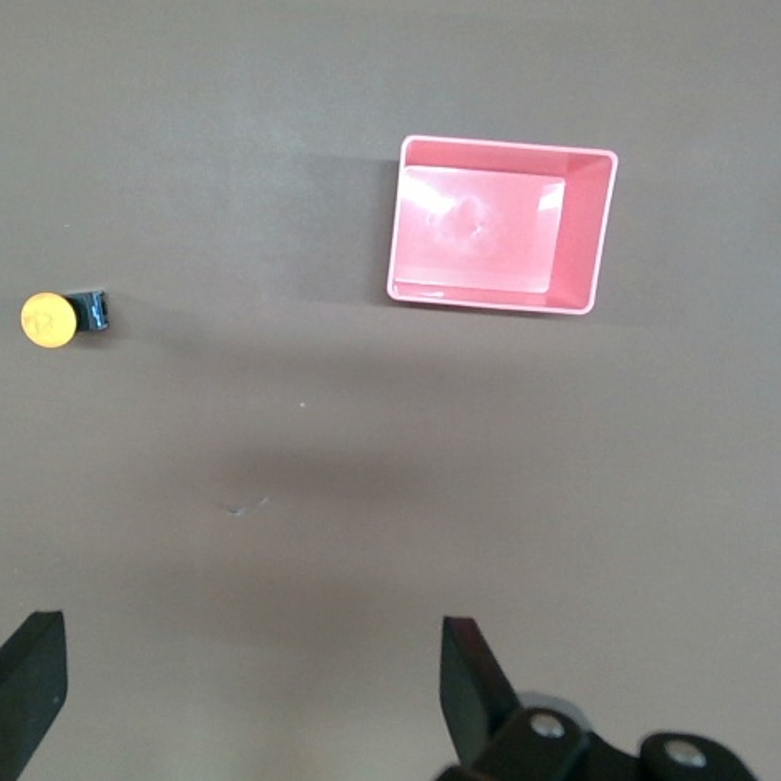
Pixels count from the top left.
Operator: width of the yellow button (m)?
Robot: 0.039 m
Operator: From where this photo was taken, how far away is the pink bin (m)?
Robot: 0.497 m
Operator: What is the depth value of the yellow button (m)?
Robot: 0.457 m
Operator: how far away is the pink bin at [498, 222] from the yellow button at [50, 318]
Measure in m.
Robot: 0.345 m
